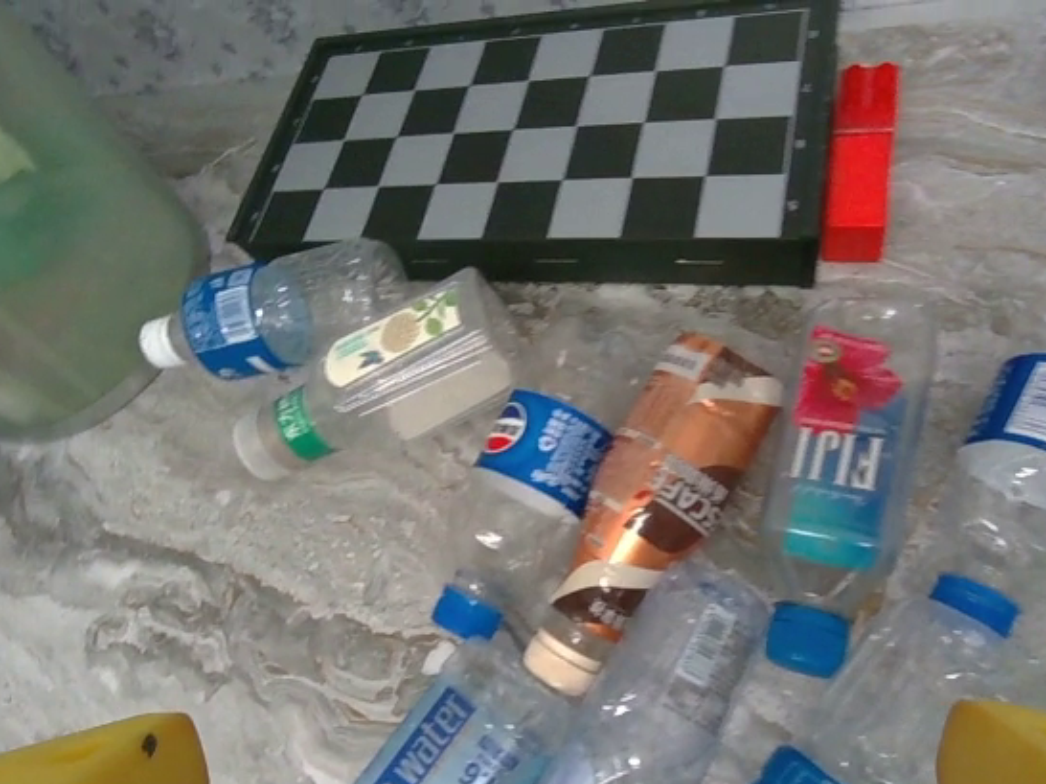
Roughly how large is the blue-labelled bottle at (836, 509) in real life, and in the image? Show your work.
True span ≈ 16.4 cm
Opposite edges: (804, 672), (879, 299)
Span in pixels = √((879 − 804)² + (672 − 299)²) = 380 px
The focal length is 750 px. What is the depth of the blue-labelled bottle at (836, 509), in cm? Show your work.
Distance = focal length × true span / span in pixels = 750 × 16.4 / 380 = 32.4 cm
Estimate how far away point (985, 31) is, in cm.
43.1
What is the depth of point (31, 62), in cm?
38.7
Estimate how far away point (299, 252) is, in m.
0.458
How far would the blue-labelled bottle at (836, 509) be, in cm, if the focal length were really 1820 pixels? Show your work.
Distance = focal length × true span / span in pixels = 1820 × 16.4 / 380 = 78.5 cm
